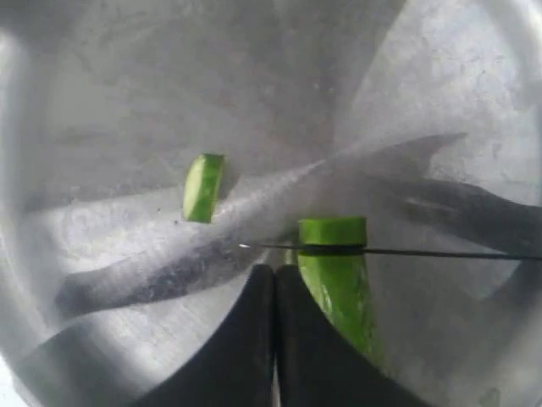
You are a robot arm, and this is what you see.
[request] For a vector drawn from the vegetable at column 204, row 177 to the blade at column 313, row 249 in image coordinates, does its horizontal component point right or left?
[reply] right
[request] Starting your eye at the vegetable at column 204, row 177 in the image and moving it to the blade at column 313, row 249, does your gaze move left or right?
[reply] right
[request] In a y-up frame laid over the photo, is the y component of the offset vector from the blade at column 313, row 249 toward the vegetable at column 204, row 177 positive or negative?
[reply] positive
